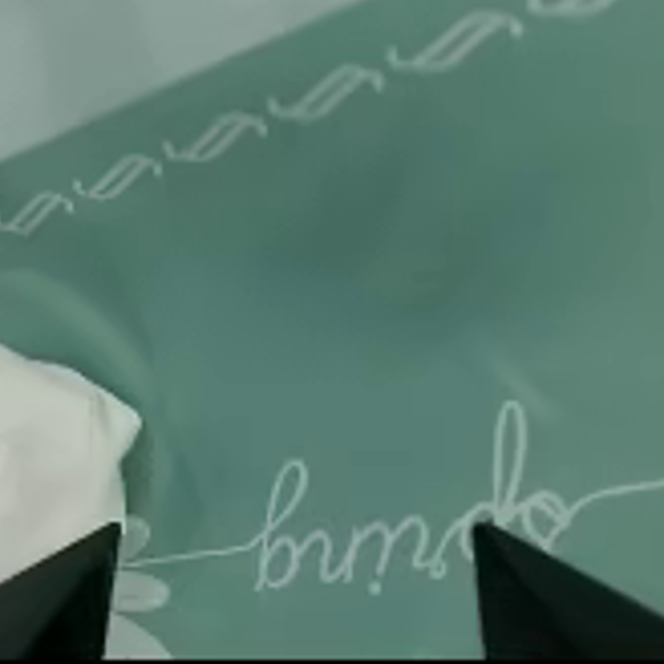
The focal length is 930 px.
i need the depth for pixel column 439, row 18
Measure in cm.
22.6 centimeters or so.

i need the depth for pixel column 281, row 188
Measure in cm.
25.2 centimeters or so.

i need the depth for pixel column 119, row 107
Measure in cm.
27.0 centimeters or so.

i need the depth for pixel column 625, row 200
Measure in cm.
21.5 centimeters or so.

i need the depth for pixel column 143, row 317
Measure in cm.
28.2 centimeters or so.

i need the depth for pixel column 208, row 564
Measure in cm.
29.2 centimeters or so.

